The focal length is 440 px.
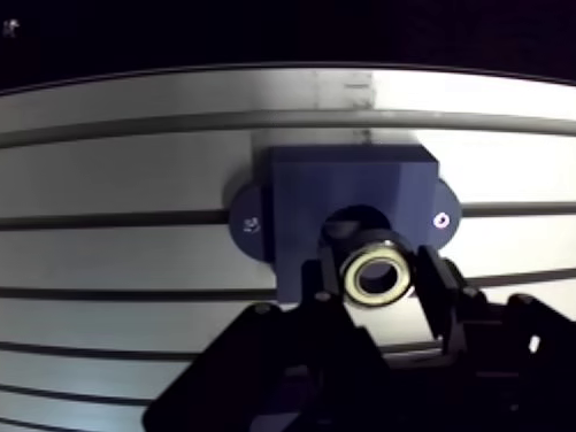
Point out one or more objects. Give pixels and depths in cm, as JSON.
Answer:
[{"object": "housing", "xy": [350, 207], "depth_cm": 19.7}, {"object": "bearing", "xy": [377, 276], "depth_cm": 18.2}]

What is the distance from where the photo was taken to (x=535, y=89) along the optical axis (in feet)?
0.646

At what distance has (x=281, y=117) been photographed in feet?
0.679

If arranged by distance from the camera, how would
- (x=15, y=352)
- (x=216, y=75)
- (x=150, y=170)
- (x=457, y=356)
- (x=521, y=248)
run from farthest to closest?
(x=15, y=352)
(x=521, y=248)
(x=150, y=170)
(x=216, y=75)
(x=457, y=356)

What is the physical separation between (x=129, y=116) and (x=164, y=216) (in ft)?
0.190

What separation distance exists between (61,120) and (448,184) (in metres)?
0.201

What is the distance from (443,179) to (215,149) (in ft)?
0.381

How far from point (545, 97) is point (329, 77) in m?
0.117

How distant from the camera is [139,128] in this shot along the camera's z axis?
0.679 ft

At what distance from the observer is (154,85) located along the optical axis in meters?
0.192

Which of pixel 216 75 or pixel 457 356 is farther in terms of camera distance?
pixel 216 75

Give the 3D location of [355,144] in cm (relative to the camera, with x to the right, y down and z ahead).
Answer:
(3.2, -3.4, 20.8)

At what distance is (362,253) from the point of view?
0.171m

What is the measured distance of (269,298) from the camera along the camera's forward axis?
0.823 feet

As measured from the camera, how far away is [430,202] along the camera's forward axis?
0.198 meters

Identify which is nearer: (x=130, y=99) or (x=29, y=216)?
(x=130, y=99)

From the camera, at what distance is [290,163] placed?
7.44 inches

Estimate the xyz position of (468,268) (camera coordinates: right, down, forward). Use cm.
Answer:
(10.6, 3.1, 24.4)
